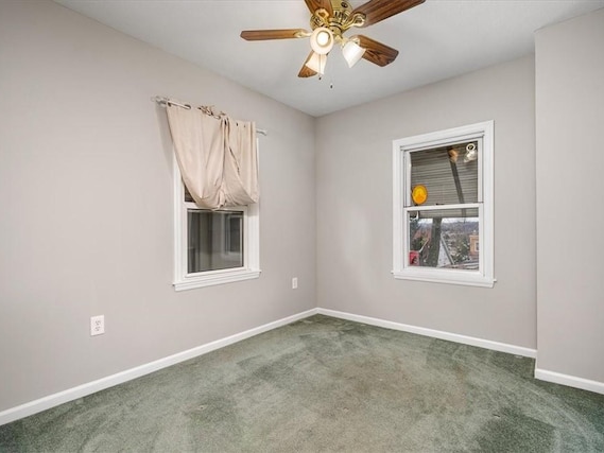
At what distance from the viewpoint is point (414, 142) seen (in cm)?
341

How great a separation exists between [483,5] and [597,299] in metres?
2.05

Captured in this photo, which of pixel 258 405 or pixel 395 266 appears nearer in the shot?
pixel 258 405

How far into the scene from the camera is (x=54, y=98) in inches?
80.2

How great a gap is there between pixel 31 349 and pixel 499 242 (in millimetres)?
3552

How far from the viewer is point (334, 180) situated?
13.2 ft

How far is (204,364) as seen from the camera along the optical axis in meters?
2.64

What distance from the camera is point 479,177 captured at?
10.2 ft

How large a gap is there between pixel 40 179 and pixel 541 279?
11.1 feet

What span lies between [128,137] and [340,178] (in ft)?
7.69

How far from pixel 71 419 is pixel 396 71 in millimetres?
3532

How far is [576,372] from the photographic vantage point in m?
2.29

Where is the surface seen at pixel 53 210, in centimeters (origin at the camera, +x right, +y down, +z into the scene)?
(-156, -10, 202)

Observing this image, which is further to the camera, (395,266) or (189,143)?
(395,266)

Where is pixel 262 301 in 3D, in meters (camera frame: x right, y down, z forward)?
(-0.42, 0.80, 3.47)

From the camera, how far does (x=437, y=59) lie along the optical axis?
283cm

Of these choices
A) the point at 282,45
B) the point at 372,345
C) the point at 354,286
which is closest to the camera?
the point at 282,45

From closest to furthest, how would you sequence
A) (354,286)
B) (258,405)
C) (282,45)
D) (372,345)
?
(258,405) < (282,45) < (372,345) < (354,286)

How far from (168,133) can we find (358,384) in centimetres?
239

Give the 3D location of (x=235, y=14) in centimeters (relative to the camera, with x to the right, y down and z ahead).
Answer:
(-45, -142, 219)

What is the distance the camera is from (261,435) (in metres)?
1.76

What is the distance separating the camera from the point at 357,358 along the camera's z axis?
2780mm

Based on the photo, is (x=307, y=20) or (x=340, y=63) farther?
(x=340, y=63)
